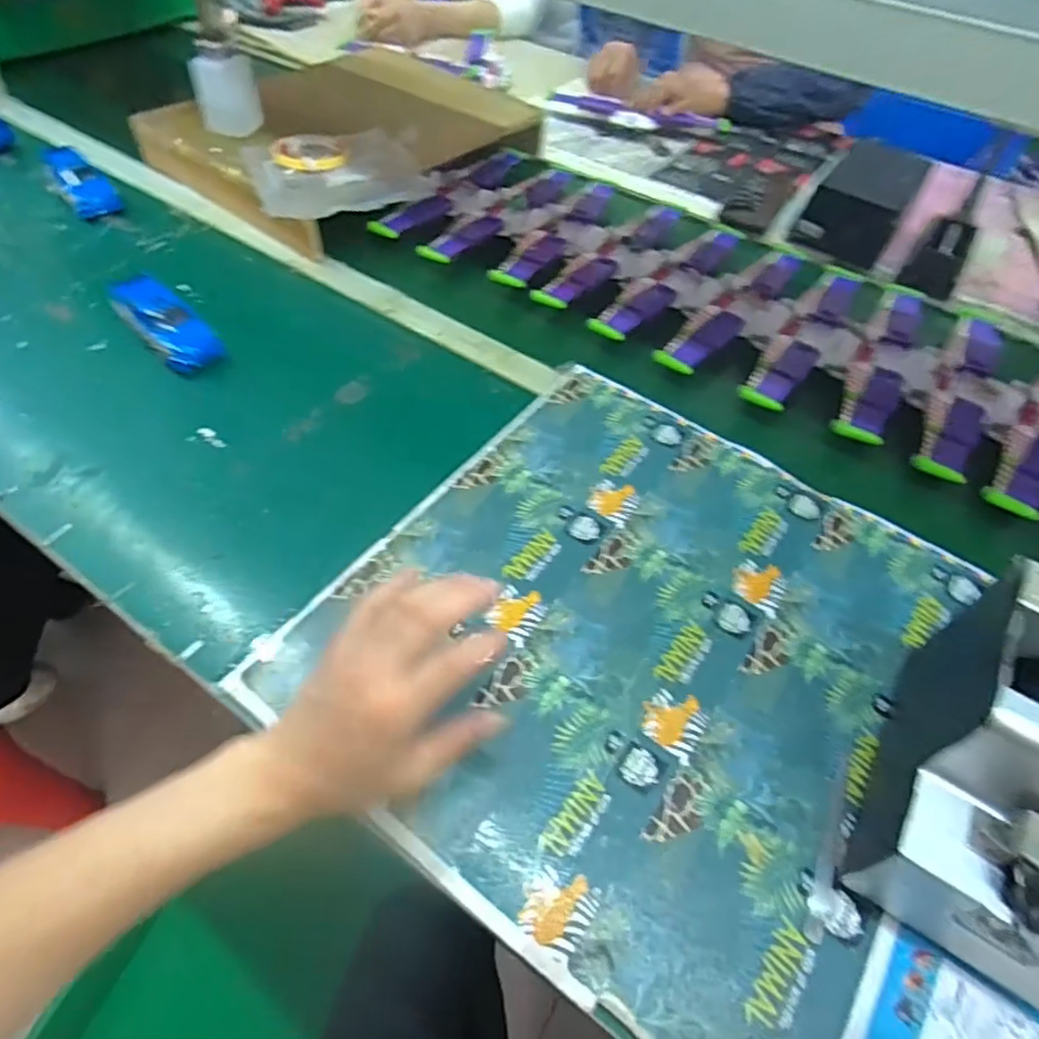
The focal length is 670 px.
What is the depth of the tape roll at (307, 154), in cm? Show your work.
Opposite edges: (269, 154), (346, 154)
Physical size: about 9.4 cm
Apparent size = 346 - 269 = 77 px
Depth = focal length * physical size / apparent size = 670 * 9.4 / 77 = 81.8 cm
